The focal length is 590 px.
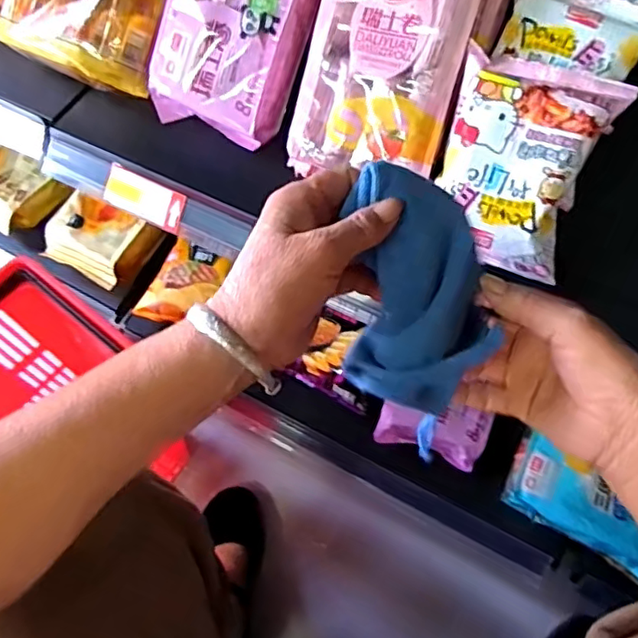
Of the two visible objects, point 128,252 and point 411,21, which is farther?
point 128,252

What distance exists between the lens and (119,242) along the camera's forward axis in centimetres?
88.1

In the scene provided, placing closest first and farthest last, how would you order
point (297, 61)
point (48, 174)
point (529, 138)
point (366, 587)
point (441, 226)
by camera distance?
1. point (441, 226)
2. point (529, 138)
3. point (297, 61)
4. point (366, 587)
5. point (48, 174)

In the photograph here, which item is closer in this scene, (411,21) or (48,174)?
(411,21)

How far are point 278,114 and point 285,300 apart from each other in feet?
1.096

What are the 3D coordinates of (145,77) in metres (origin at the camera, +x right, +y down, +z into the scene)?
(-0.176, -0.246, 0.602)

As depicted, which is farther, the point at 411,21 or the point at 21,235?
the point at 21,235

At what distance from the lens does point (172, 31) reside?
1.868ft

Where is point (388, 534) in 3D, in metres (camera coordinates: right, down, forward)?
(0.095, 0.294, 0.819)

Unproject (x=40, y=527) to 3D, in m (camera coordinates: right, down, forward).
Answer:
(-0.142, 0.106, 0.306)

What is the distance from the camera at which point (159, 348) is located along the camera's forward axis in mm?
308

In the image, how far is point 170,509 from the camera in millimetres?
423

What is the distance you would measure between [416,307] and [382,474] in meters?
0.546

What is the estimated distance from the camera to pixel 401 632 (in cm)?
76.3

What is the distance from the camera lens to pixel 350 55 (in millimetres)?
511

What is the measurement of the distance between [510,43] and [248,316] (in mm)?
375

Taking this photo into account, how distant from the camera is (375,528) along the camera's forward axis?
0.825 metres

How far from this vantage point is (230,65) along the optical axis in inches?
21.80

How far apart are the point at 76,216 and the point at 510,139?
675mm

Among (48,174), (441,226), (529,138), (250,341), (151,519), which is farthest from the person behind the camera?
(48,174)

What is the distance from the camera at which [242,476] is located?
874 millimetres

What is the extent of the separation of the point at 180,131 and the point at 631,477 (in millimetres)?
529

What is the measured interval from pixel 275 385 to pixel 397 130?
0.278 metres
